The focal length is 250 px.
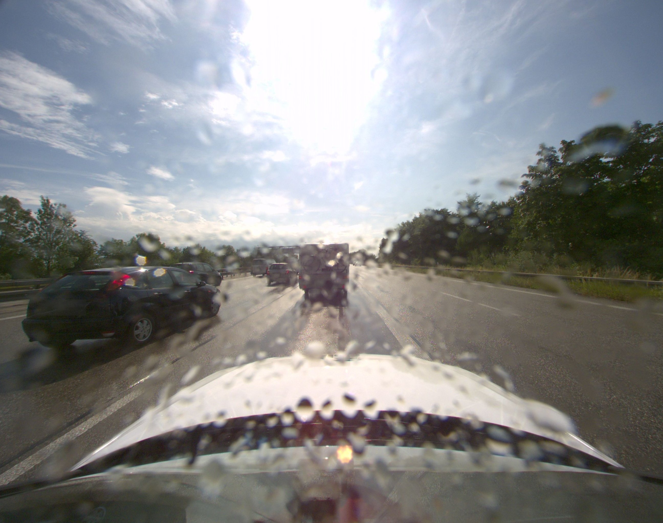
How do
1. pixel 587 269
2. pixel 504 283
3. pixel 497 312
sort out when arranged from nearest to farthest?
pixel 497 312 → pixel 587 269 → pixel 504 283

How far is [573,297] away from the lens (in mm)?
9695

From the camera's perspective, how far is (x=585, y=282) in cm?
1041

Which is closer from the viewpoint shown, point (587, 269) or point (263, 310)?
point (263, 310)

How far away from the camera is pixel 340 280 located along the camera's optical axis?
34.1 feet

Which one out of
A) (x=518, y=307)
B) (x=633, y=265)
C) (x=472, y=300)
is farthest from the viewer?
(x=633, y=265)

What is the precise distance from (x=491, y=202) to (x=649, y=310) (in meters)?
28.6

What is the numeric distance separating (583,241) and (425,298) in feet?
39.9

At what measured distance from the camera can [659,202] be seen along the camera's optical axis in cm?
1347

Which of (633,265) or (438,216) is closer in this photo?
(633,265)

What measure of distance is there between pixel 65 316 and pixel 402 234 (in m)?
53.0

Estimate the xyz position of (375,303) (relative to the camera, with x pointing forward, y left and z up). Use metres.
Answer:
(8.80, -1.39, -1.53)

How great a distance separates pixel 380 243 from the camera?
7985 centimetres

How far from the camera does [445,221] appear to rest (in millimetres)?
34251

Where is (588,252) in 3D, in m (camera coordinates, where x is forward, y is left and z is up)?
(13.91, -14.13, 0.41)

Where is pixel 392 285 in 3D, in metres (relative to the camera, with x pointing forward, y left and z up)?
(15.24, -3.46, -1.54)

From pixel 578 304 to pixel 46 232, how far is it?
52.0 m

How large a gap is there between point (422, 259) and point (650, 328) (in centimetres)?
3571

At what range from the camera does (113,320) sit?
407cm

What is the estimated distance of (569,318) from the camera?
6.21m

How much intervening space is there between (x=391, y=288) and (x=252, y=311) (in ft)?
26.6

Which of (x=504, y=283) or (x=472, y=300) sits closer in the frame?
(x=472, y=300)

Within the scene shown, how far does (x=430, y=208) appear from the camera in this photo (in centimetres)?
3670
